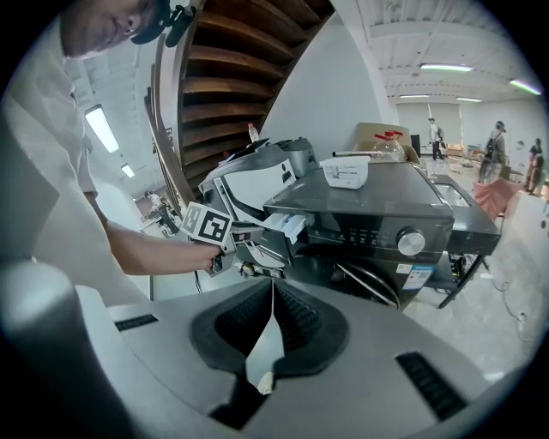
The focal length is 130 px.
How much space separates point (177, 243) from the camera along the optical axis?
0.217 m

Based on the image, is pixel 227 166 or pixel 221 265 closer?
pixel 221 265

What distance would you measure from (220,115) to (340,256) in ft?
5.299

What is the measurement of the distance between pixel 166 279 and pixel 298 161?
2.586 m

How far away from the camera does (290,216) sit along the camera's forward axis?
43.7 centimetres

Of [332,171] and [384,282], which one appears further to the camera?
[332,171]

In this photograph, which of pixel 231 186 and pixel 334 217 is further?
pixel 231 186

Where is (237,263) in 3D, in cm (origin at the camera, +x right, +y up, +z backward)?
(-43.1, -51.8, -139.2)

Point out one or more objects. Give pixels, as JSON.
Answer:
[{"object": "drawer", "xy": [282, 227]}]

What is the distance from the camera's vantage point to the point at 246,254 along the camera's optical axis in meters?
1.082

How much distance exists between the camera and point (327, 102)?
1.132 metres

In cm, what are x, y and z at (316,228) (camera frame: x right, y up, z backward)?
(12.6, -3.2, -38.1)

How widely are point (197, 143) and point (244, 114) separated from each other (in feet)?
2.149

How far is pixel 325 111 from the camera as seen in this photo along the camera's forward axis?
120.7cm

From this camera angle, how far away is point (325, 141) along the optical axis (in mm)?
1414

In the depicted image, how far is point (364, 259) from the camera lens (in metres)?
0.318

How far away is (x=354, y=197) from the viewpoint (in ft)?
1.124

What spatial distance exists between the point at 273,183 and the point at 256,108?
143.4 centimetres
